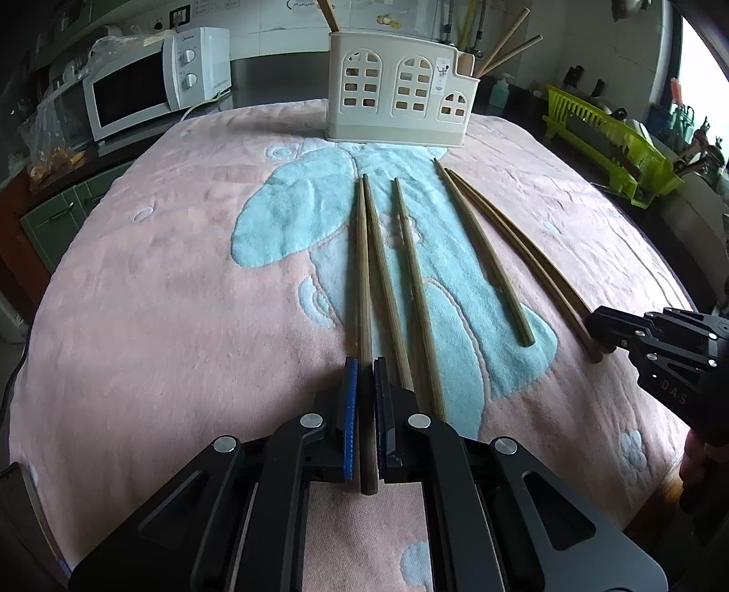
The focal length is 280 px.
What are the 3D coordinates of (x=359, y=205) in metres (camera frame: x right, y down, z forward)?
(-0.006, -0.071, 0.215)

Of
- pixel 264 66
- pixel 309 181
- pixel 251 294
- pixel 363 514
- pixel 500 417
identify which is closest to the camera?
pixel 363 514

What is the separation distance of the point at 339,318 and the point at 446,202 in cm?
15.6

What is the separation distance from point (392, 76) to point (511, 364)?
0.313 metres

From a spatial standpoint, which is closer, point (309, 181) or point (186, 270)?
point (186, 270)

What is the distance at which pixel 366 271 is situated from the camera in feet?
0.559

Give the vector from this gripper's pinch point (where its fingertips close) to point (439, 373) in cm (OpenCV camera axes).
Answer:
(3.6, 0.5, 0.3)

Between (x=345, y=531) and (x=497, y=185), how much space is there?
331 mm

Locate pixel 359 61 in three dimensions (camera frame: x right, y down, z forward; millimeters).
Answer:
(-9, -258, 231)

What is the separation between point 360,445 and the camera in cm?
10.7

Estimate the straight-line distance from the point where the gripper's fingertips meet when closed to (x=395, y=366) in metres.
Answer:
0.015

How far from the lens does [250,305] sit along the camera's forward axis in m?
0.148

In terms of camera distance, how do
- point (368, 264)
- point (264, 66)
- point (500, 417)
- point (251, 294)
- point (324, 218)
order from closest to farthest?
point (500, 417) → point (251, 294) → point (368, 264) → point (324, 218) → point (264, 66)

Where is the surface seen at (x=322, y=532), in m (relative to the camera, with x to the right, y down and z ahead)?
(-0.018, 0.095, 0.082)

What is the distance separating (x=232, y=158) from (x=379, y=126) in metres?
0.179

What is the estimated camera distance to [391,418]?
0.262ft

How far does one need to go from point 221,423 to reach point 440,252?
0.169m

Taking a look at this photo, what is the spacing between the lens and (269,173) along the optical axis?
0.795 feet

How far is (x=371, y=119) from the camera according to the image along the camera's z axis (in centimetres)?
29.2

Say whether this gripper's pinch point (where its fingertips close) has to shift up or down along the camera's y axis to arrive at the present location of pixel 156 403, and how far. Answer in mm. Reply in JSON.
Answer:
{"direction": "down", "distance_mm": 19}

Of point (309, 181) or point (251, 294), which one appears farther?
point (309, 181)

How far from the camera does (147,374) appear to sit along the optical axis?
0.111 m

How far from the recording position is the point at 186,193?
0.217 m

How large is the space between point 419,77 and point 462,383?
32.4cm

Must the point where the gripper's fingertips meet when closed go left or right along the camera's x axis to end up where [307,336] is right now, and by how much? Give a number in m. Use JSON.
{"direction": "left", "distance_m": 0.030}

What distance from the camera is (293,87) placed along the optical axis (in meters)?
0.818

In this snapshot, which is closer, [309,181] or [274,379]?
[274,379]
